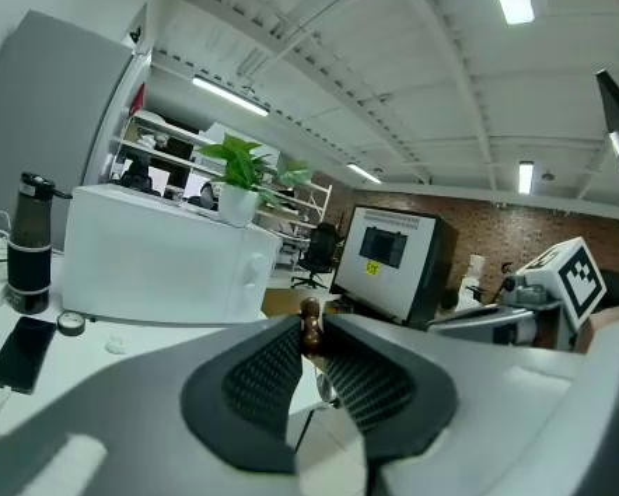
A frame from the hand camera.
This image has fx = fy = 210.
The spot at (x=116, y=201) appears at a camera distance of twenty-nine centimetres.
The Euclidean distance from the spot at (x=233, y=48) to the spot at (x=327, y=304) measures two hundred ninety-two centimetres.
Of the spot at (x=266, y=114) and the spot at (x=311, y=35), the more distant from the viewpoint is the spot at (x=266, y=114).
The camera depth at the spot at (x=300, y=268) is four hundred eighteen centimetres.
Judging by eye, the spot at (x=233, y=48) is one hundred seventy-eight centimetres from the camera.
Of the spot at (x=327, y=304) and the spot at (x=342, y=93), the more remote from the camera is the spot at (x=342, y=93).
